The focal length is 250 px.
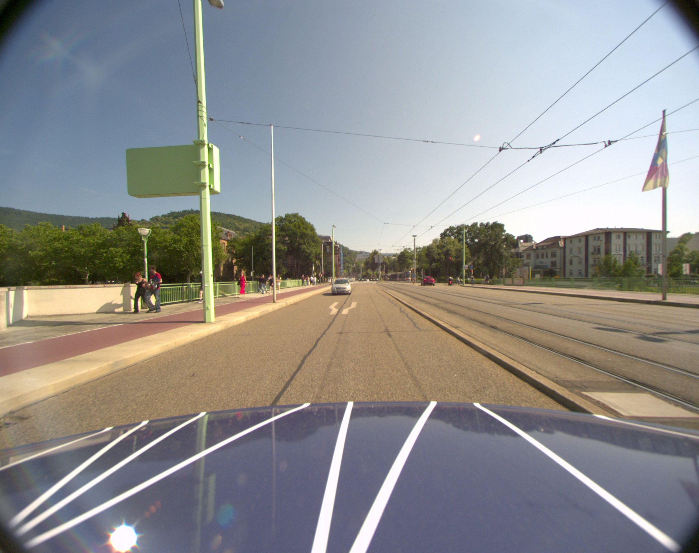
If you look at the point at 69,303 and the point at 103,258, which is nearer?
the point at 69,303

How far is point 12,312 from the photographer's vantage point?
7296 millimetres

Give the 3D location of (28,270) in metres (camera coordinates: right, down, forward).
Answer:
(-60.18, -1.52, 45.80)

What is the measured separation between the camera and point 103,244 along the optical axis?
44993mm

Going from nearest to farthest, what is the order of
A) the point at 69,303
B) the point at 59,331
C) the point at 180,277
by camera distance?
the point at 59,331 → the point at 69,303 → the point at 180,277

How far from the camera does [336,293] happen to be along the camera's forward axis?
69.0 feet

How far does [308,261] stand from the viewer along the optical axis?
75.9 metres

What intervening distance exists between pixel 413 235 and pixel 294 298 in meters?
55.0

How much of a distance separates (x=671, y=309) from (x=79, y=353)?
22.2 metres

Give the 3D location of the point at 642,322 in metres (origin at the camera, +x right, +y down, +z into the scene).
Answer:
(9.22, 1.37, 7.75)

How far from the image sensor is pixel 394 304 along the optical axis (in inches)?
559

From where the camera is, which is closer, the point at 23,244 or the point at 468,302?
the point at 468,302

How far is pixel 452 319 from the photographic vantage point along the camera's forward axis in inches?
340

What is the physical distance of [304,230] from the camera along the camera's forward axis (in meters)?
65.6

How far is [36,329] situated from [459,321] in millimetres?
13174

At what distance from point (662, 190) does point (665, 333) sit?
12127 mm

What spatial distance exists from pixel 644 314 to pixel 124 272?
65485 millimetres

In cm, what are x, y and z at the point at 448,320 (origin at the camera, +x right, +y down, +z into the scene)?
(337, 144, 847)

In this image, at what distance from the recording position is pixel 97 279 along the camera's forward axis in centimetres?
6887

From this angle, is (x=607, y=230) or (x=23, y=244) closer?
(x=23, y=244)

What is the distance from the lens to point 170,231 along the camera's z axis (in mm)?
46534

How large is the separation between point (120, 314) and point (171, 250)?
45.4 metres

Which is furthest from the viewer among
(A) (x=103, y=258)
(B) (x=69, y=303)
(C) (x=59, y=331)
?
(A) (x=103, y=258)
